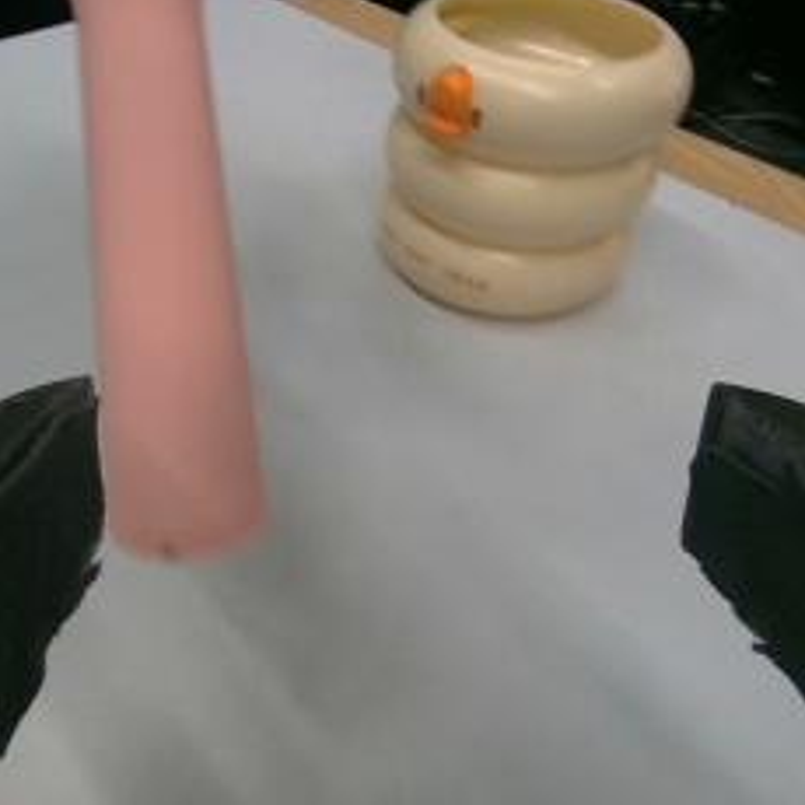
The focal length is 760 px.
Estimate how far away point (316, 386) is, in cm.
27.1
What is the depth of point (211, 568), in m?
0.22
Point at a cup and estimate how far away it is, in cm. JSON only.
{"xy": [537, 138], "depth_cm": 23.8}
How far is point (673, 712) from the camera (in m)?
0.19
